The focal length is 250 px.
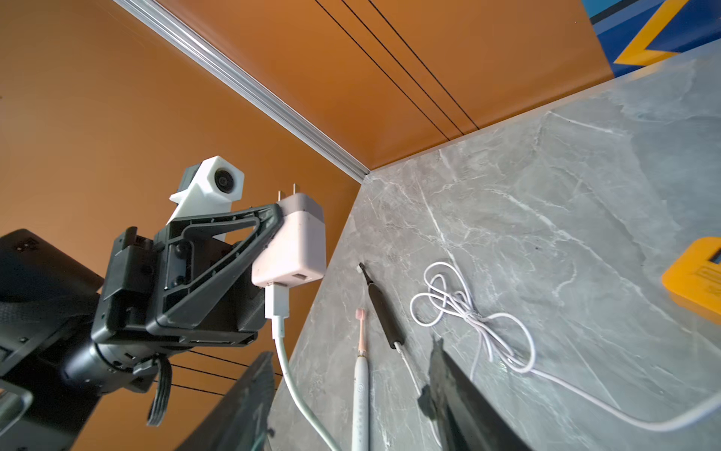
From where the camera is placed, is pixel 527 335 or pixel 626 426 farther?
pixel 527 335

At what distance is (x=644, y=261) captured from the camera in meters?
0.234

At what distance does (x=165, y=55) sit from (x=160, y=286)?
28.07 inches

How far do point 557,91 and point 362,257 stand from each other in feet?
1.524

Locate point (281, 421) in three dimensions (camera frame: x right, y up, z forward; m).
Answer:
(-0.164, -0.432, 0.581)

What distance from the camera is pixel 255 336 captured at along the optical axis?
187mm

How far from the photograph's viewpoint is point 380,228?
24.20 inches

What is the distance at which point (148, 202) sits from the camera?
1.920 ft

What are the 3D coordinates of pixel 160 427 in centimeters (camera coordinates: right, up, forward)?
(-43.7, -44.2, 57.6)

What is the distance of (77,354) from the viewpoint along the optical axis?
169 millimetres

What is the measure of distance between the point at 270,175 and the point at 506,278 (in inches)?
24.30

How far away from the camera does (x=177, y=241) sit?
15.4 cm

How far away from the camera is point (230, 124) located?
26.64 inches

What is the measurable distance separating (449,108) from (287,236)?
19.07 inches

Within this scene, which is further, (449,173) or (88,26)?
(88,26)

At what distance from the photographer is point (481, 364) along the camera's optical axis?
30.3 cm

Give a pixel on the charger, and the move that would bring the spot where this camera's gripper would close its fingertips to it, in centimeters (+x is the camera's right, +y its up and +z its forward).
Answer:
(301, 241), offset (-2.9, 4.0, 4.3)

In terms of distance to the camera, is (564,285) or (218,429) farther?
(564,285)
